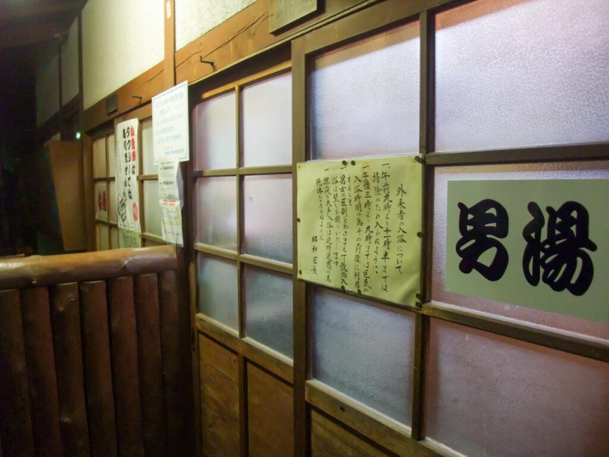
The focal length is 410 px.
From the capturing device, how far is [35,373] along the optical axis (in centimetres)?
271

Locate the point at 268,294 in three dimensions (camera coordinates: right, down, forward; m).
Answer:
(-0.23, 0.42, 2.64)

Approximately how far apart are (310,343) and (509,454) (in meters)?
1.07

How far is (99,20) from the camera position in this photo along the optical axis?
5191 millimetres

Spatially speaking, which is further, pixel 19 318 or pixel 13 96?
pixel 13 96

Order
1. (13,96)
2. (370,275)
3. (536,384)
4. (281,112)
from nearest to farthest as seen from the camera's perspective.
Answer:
(536,384)
(370,275)
(281,112)
(13,96)

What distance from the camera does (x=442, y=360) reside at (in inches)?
65.2

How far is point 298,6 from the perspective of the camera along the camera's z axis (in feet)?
6.74

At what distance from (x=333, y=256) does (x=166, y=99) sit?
218cm

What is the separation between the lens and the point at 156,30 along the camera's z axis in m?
3.76

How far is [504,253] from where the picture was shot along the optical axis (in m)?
1.37

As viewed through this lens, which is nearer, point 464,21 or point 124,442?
point 464,21

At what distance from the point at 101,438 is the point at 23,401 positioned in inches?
24.7

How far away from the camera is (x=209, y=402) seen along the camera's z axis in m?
3.33

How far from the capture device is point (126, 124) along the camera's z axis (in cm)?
433

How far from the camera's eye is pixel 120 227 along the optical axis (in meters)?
4.81

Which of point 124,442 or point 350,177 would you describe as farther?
point 124,442

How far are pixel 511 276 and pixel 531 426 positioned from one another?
1.73 feet

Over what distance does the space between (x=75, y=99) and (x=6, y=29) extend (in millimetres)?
1263

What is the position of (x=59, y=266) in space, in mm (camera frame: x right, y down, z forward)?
(-1657, 255, 2789)

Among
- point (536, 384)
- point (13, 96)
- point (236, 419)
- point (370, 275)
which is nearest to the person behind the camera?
point (536, 384)

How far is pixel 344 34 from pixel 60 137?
773 centimetres

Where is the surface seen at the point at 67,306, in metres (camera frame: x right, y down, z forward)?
(-1.61, 0.53, 2.80)
